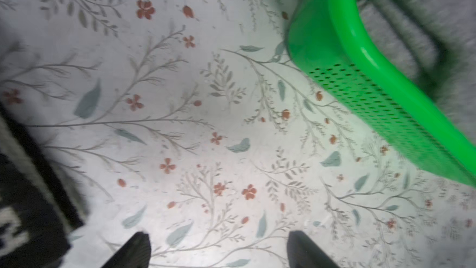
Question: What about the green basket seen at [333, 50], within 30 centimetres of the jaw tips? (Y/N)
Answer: Y

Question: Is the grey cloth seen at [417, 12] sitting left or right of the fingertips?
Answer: Relative to my fingers, the grey cloth seen at [417, 12] is on my right.

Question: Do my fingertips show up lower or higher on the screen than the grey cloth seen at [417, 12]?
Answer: In the image, the fingertips appear lower than the grey cloth seen at [417, 12].

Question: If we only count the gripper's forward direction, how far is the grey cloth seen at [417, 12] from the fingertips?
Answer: The remaining forward travel before the fingers are even with the grey cloth seen at [417, 12] is 6.2 centimetres.

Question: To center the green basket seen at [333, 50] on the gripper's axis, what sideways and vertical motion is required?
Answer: In the gripper's own frame, pointing the fingers straight at the green basket seen at [333, 50] calls for a shift of 9.4 centimetres to the right and 8.0 centimetres up.

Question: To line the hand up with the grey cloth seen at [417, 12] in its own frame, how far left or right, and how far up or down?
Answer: To line the gripper up with the grey cloth seen at [417, 12] in its own frame, it should move 11.6 centimetres to the right and 10.1 centimetres up.

